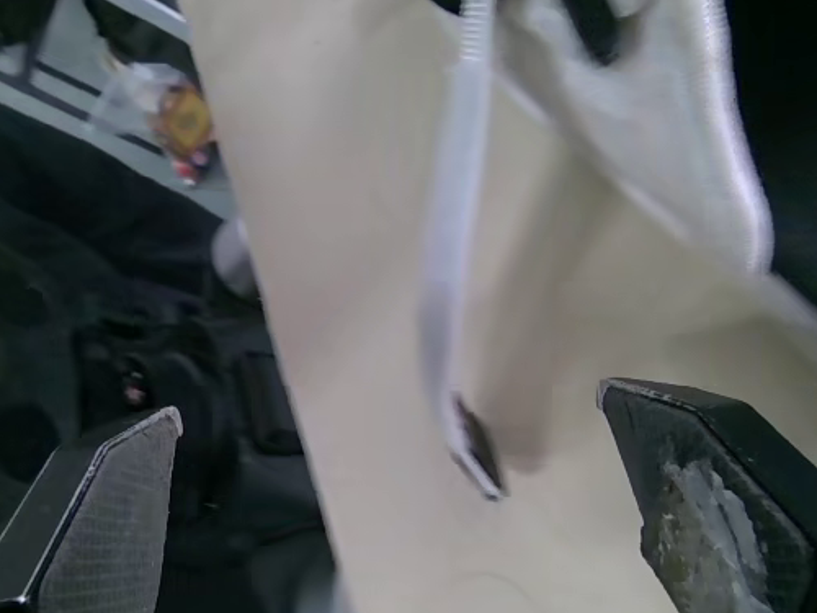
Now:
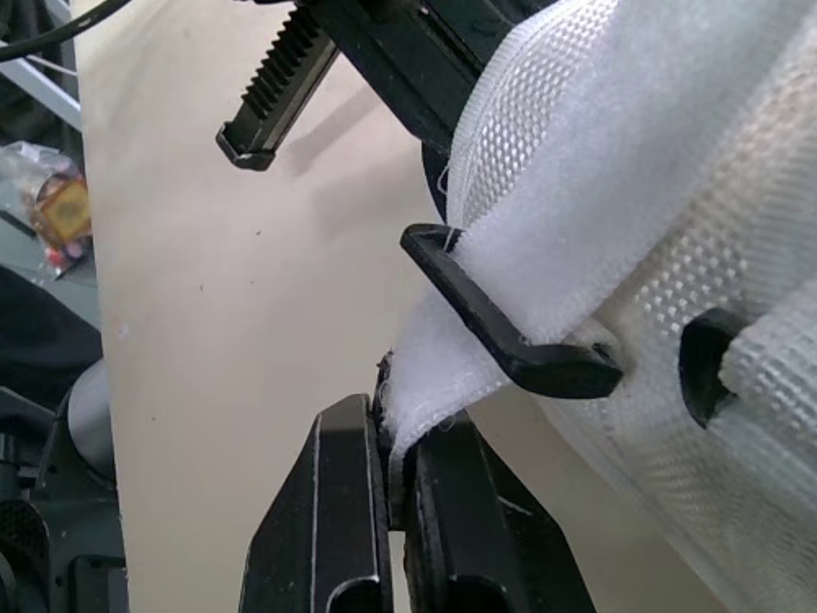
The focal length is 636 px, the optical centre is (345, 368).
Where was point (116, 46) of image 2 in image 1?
out of view
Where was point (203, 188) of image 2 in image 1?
[274, 23]
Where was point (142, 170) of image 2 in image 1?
[228, 24]
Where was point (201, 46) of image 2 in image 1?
out of view
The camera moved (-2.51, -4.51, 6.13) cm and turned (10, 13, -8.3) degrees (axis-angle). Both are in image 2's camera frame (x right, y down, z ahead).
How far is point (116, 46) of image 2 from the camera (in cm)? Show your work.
Match in image 1: out of view, so can't triangulate
Depth by eye ≈ 27.1 cm
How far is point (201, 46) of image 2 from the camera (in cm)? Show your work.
Match in image 1: out of view, so can't triangulate
Depth by eye ≈ 24.0 cm
